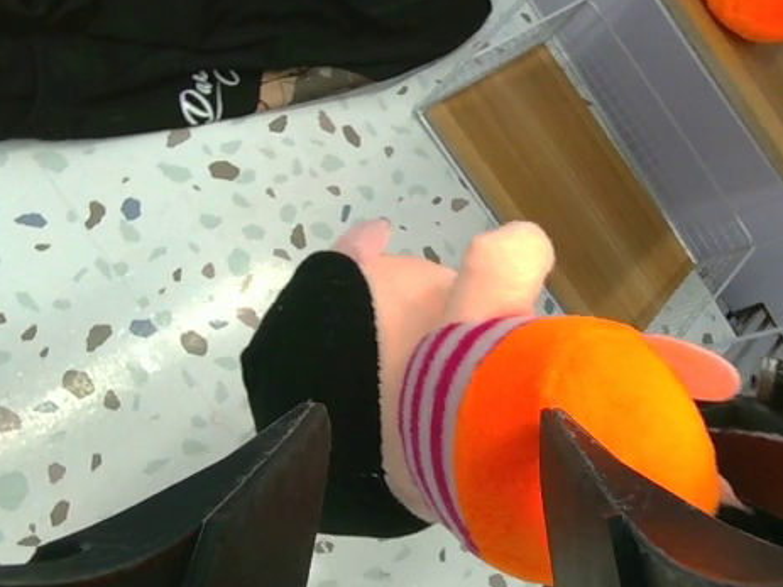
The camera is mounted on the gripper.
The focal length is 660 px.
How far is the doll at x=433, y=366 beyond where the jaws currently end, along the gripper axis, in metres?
0.025 metres
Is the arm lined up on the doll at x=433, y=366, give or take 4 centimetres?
Yes
